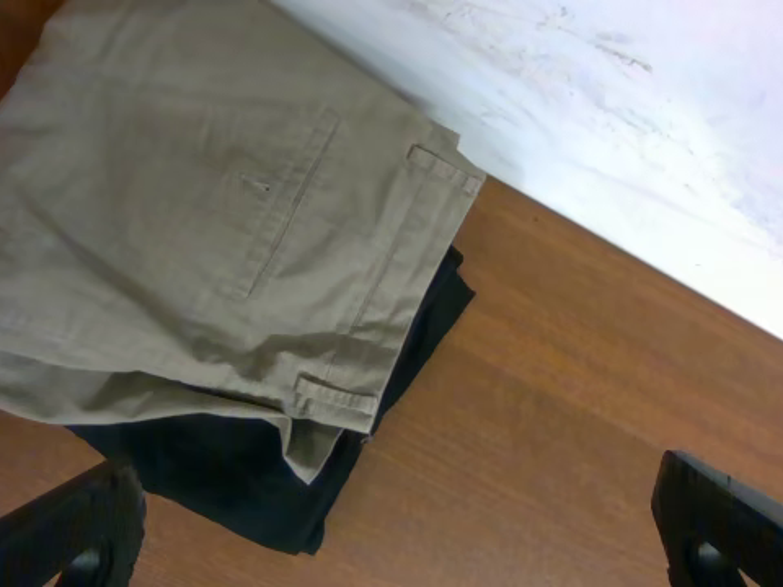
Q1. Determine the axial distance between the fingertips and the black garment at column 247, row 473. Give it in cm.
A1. ~18.0cm

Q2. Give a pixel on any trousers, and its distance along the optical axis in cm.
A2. column 159, row 245, 32.2cm

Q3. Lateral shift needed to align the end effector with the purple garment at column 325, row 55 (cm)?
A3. There isn't a purple garment in this view.

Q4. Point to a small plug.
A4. I can't find the small plug in this picture.

